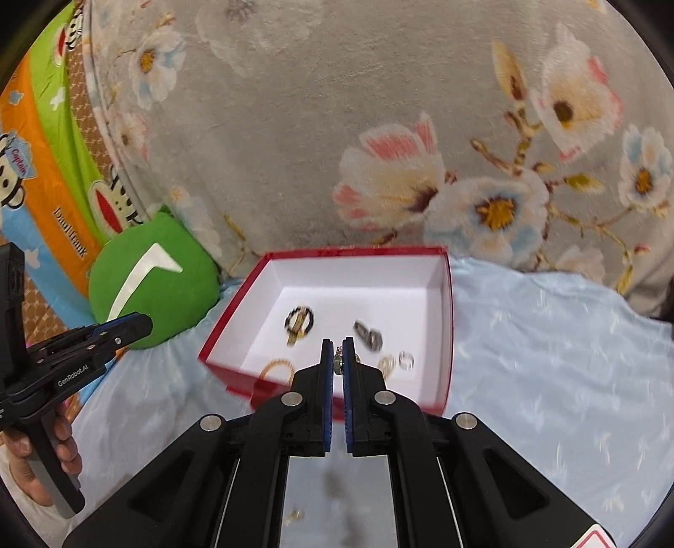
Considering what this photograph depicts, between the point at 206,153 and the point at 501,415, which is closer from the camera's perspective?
the point at 501,415

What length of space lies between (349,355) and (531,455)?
0.981 feet

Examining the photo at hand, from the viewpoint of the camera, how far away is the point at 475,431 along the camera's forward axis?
60 mm

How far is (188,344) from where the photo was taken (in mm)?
471

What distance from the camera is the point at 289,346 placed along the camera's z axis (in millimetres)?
418

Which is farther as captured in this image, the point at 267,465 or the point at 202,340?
the point at 202,340

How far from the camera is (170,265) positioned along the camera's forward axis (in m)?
0.496

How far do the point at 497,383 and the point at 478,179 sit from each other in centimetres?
28.5

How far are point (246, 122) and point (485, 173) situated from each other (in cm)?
36.1

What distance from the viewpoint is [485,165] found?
0.957ft

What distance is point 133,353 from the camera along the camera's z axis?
1.547 ft

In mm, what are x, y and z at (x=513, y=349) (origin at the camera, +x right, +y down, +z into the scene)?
(256, 97, 313)

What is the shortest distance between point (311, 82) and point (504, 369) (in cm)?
47.0

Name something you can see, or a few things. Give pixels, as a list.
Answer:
- small gold earring (338, 361)
- gold chain (278, 367)

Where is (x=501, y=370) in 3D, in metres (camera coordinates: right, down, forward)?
(0.228, 0.123, 0.301)

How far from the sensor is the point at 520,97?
20.1 centimetres

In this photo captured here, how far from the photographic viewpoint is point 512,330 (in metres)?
0.328

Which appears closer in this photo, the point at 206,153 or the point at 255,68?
the point at 255,68
